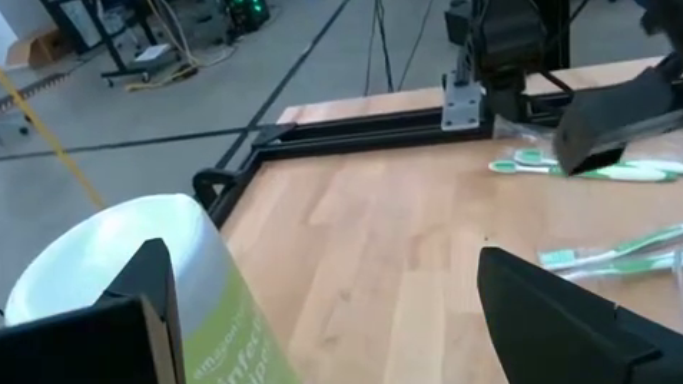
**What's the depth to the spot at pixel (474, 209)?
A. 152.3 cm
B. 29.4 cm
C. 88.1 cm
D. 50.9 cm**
D.

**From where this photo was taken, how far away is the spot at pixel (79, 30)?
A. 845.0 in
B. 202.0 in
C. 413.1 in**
B.

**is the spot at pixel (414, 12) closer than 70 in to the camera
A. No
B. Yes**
A.

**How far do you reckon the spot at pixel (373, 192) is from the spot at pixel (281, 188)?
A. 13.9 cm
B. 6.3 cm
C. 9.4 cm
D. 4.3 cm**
A.

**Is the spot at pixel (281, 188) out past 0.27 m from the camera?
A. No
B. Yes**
B.

